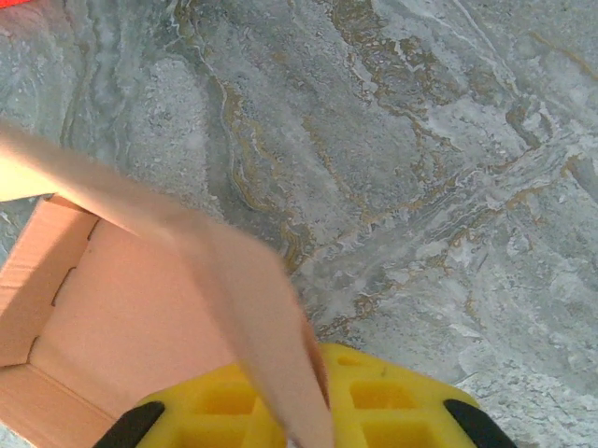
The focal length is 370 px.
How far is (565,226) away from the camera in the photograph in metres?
0.19

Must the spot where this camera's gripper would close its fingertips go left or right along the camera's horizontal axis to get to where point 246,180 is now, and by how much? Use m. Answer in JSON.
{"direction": "left", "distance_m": 0.033}

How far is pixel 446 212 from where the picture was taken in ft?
0.65

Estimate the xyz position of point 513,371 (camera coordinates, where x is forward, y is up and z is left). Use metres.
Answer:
(0.181, -0.074, -0.107)

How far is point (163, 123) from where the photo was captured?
0.23m

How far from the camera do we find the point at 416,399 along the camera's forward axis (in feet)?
0.21

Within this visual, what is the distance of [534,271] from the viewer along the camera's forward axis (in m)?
0.19

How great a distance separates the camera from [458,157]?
202 mm

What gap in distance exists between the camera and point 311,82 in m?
0.22

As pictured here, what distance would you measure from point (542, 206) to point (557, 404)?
0.10 metres

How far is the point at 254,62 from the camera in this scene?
23.1cm

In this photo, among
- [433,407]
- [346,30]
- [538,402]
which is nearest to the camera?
[433,407]

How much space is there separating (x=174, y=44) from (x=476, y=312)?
0.813 ft

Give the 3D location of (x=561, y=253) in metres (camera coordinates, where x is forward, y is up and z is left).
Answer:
(0.186, -0.015, -0.134)

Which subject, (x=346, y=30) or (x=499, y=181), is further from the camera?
(x=346, y=30)

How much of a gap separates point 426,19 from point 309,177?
4.69 inches

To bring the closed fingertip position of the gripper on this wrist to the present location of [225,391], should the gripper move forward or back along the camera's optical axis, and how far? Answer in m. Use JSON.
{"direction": "back", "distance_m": 0.022}

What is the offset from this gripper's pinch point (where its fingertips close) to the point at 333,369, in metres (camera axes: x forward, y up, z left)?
(-0.018, 0.005, -0.006)

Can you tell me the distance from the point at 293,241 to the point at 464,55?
14.7cm

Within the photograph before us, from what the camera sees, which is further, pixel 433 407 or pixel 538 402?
pixel 538 402

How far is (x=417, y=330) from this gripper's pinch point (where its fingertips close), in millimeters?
117

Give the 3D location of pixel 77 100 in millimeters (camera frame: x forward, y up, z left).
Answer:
(248, 85, 153)

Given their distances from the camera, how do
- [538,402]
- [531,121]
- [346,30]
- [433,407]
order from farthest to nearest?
[346,30], [531,121], [538,402], [433,407]

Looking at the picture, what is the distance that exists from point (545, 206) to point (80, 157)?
28.1 centimetres

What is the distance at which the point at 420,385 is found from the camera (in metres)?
0.07

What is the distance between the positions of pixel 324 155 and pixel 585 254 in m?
0.15

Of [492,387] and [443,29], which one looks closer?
[492,387]
